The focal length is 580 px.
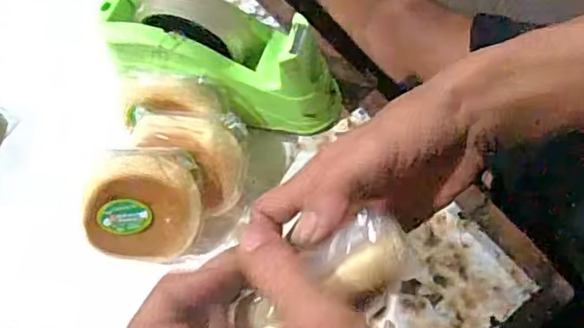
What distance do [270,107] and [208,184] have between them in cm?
8.5

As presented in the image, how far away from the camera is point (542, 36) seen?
0.311 m

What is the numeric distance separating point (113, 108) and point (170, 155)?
0.325 feet

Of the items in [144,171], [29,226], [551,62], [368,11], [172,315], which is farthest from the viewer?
[368,11]

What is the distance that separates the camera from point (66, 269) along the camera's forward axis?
0.487 metres

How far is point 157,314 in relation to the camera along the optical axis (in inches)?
9.53

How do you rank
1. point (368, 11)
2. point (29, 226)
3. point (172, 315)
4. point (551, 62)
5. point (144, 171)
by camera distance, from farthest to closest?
1. point (368, 11)
2. point (29, 226)
3. point (144, 171)
4. point (551, 62)
5. point (172, 315)

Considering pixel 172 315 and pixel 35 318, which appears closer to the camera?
pixel 172 315

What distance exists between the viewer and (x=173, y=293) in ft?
0.806

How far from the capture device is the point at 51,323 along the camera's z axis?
478 mm

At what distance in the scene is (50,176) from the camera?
51.4 centimetres

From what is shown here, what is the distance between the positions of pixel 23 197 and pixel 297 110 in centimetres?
24.2

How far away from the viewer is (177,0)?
0.446 m

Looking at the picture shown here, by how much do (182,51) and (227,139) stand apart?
0.256 ft

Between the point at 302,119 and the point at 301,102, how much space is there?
2.1cm

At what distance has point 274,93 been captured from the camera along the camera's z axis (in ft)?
1.571

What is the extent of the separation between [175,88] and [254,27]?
8.1 centimetres

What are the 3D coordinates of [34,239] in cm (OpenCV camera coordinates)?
(-20.8, 6.0, 49.8)

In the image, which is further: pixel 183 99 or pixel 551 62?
pixel 183 99

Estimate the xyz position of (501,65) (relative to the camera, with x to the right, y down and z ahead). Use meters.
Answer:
(0.112, -0.053, 0.301)

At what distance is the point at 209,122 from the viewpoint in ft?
1.510

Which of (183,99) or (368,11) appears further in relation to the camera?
(368,11)

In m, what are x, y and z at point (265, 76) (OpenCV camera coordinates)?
(-0.021, -0.072, 0.476)
